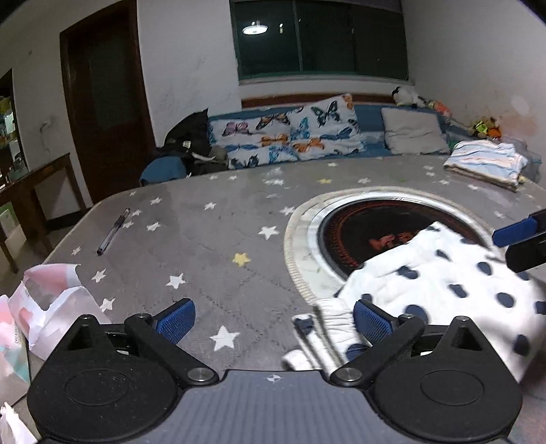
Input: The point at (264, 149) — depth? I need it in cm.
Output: ~172.3 cm
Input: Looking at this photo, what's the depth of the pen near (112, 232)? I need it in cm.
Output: ~36.9 cm
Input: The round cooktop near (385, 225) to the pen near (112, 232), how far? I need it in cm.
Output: ~42.9 cm
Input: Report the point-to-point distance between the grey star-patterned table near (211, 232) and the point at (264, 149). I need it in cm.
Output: ~152.0 cm
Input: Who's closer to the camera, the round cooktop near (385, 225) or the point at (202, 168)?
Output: the round cooktop near (385, 225)
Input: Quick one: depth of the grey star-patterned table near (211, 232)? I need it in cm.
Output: ~34.1 cm
